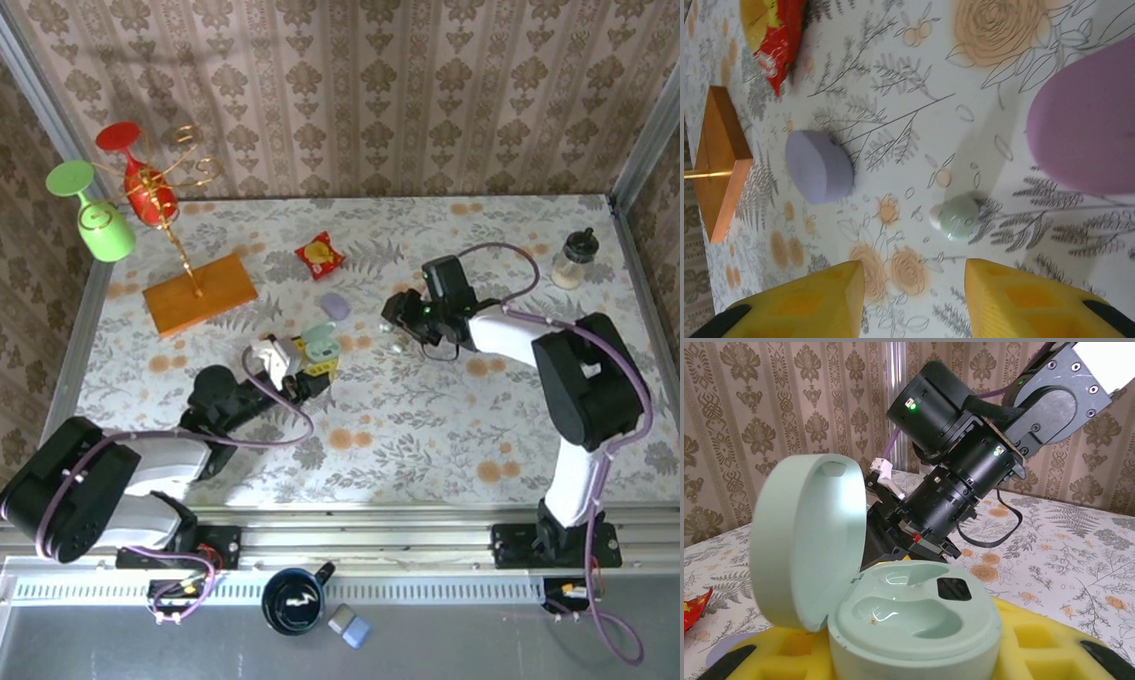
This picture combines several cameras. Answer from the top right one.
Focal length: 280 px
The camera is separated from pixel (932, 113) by 142 millimetres.
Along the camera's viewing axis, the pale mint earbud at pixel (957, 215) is 124 millimetres out.
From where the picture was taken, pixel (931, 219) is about 148 millimetres away.
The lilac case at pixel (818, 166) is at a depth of 173 millimetres.
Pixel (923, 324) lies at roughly 160 millimetres from the camera.
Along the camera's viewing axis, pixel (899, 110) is 157 millimetres out.
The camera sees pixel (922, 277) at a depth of 157 millimetres.
